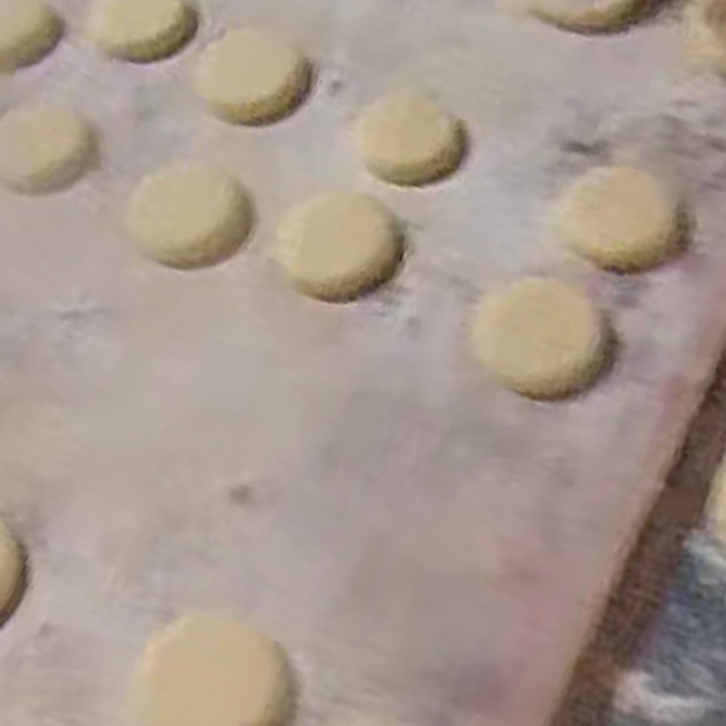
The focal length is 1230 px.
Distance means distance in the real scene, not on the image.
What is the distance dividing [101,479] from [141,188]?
0.141 metres

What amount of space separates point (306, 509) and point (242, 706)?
76 mm

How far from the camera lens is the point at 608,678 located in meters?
0.436

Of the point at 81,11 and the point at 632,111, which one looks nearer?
the point at 632,111

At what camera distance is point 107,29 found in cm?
60.5

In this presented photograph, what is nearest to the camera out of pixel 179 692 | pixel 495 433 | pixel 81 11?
pixel 179 692

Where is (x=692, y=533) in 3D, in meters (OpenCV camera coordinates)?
(0.124, 0.064, 0.463)

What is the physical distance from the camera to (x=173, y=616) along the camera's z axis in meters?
0.445

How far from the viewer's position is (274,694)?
429mm

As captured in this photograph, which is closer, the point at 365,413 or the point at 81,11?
the point at 365,413

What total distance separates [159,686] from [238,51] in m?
0.306

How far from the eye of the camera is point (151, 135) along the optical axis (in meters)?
0.568

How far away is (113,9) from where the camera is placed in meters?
0.616

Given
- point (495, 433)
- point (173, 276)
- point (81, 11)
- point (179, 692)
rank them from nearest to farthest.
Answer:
1. point (179, 692)
2. point (495, 433)
3. point (173, 276)
4. point (81, 11)

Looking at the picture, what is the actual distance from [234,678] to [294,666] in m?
0.021

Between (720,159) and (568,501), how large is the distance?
0.565ft

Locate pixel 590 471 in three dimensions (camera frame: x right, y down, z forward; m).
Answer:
(0.086, 0.041, 0.463)

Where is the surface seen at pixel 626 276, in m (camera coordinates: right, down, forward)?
(0.108, -0.036, 0.501)

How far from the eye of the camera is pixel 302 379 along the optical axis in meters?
0.500

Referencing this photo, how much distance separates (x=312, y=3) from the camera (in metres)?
0.602

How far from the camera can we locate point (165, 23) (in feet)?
1.992

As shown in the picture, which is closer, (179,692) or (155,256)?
(179,692)

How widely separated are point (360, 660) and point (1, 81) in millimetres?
330
